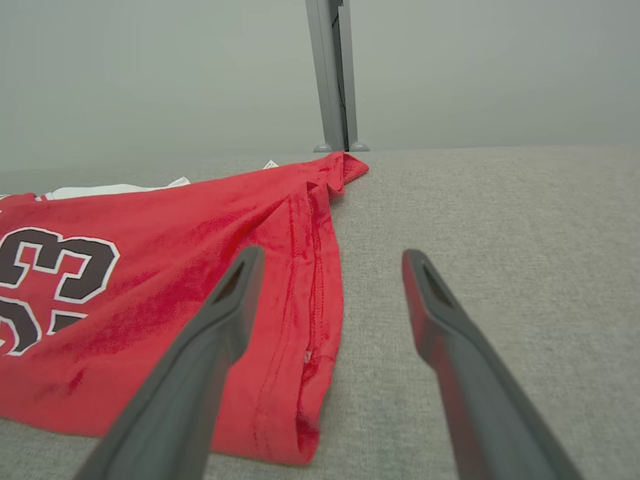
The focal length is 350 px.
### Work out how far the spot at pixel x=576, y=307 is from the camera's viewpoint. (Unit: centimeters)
18.2 cm

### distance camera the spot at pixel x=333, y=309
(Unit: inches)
7.7 in

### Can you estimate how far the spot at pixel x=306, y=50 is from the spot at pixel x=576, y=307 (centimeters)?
55.0 cm

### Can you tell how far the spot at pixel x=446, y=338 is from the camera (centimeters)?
7.7 cm

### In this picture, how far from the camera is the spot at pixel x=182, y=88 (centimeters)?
66.0 cm

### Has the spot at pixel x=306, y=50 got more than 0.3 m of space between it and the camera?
yes

